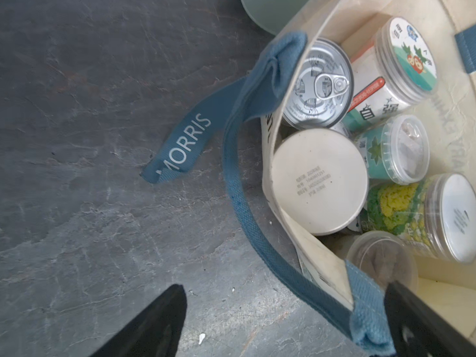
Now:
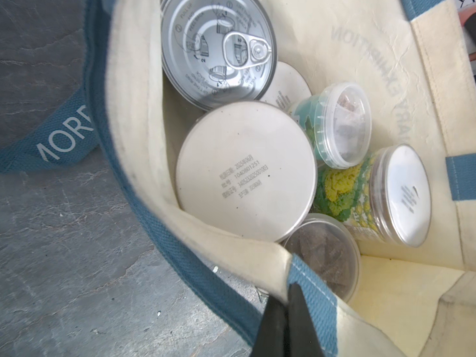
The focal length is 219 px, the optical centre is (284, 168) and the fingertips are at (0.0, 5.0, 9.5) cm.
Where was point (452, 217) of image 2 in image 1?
out of view
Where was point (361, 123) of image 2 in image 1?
[420, 150]
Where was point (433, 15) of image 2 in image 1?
out of view
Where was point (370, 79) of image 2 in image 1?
[428, 117]
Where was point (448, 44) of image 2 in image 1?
out of view
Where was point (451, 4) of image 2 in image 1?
out of view
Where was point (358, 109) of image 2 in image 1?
[418, 138]
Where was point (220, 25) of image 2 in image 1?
[313, 71]
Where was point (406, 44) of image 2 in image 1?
[464, 91]
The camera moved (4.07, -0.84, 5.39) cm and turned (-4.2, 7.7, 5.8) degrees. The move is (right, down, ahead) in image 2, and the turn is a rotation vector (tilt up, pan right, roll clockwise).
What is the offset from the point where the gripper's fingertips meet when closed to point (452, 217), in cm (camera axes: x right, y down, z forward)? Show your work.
In image 1: out of view, so can't triangulate
Depth ≈ 20.3 cm
Right of the camera ≈ 15.6 cm
Down from the camera ≈ 4.3 cm
Offset = (right, down, depth) − fingertips = (15.6, 4.3, 20.3) − (0.0, 5.0, 9.5) = (15.6, -0.7, 10.8) cm
If I closed now, would that point be between the fingertips? no
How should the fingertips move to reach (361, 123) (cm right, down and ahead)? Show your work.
In image 1: (420, 150)
Lens distortion: small
With the camera's turn undone = (420, 150) rotated by (4.2, -7.7, -5.8) degrees = (380, 124)
Parallax in x = 380 − 361 = 19 px
Pixels from centre = 380 − 284 = 96 px
Depth = (focal length × move right − pixels from centre × move ahead) / parallax = (219 × 4.07 − 96 × 5.39) / 19 = (891.33 − 517.44) / 19 = 373.89 / 19 = 19.7 cm
Right of the camera ≈ 7.0 cm
Down from the camera ≈ -3.8 cm
Offset = (right, down, depth) − fingertips = (7.0, -3.8, 19.7) − (0.0, 5.0, 9.5) = (7.0, -8.8, 10.2) cm
If I closed now, would that point be between the fingertips? no
